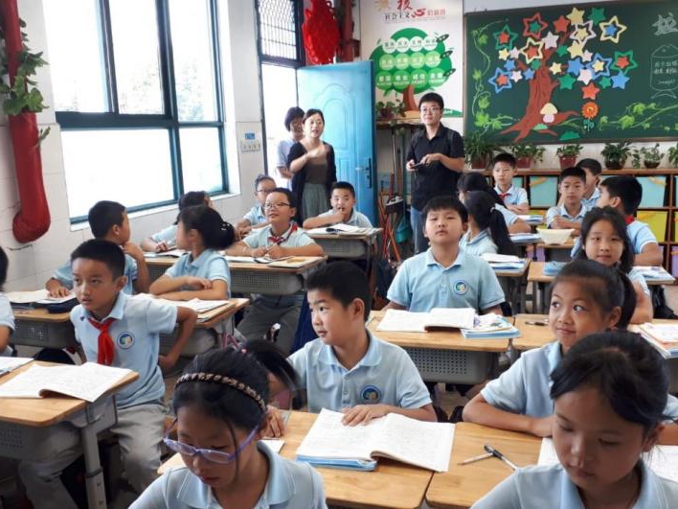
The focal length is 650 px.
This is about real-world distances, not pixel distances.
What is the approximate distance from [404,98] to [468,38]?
89 cm

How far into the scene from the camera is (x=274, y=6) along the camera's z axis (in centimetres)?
622

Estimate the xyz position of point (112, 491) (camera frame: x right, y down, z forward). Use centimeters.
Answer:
(-82, 86, 238)

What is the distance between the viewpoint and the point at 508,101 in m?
6.53

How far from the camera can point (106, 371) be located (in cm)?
201

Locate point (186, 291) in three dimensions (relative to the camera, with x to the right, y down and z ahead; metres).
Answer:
(-0.70, 0.17, 3.01)

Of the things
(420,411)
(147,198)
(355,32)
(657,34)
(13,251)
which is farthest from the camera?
(355,32)

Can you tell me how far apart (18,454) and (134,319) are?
0.58 m

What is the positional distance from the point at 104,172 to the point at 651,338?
143 inches

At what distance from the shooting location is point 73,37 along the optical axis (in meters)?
4.16

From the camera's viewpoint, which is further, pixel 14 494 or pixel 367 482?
pixel 14 494

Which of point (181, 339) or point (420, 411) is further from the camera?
point (181, 339)

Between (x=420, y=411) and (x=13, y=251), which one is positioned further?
(x=13, y=251)

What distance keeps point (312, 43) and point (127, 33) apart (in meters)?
2.26

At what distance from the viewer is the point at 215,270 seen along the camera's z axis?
3116 millimetres

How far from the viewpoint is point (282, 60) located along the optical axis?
252 inches

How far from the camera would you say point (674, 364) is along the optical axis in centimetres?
217

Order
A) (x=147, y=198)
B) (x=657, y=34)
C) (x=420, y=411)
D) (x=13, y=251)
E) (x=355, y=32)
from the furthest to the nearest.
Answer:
(x=355, y=32)
(x=657, y=34)
(x=147, y=198)
(x=13, y=251)
(x=420, y=411)

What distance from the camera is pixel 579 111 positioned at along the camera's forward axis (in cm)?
634

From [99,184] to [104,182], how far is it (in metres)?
0.06

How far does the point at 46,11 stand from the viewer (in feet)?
12.8

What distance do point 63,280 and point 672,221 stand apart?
521 cm

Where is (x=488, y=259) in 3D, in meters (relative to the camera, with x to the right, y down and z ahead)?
(0.82, 0.03, 3.55)
